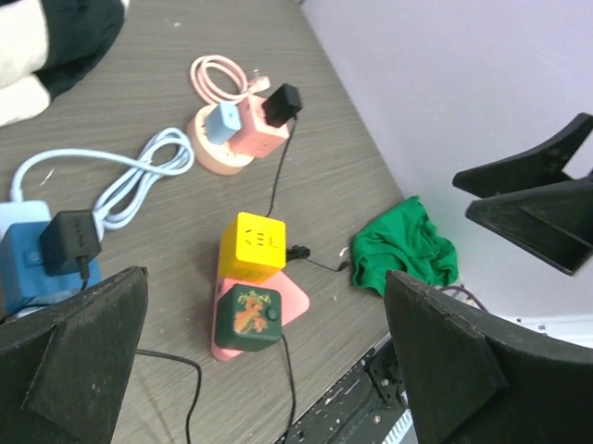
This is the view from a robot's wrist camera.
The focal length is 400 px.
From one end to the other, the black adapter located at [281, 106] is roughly 6cm.
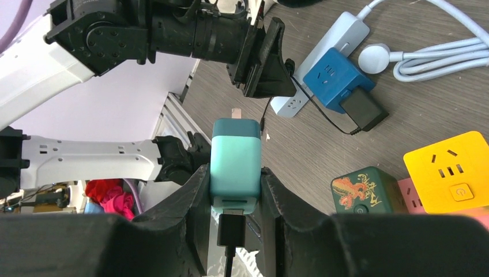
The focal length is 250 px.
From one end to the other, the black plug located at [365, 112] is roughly 5cm.
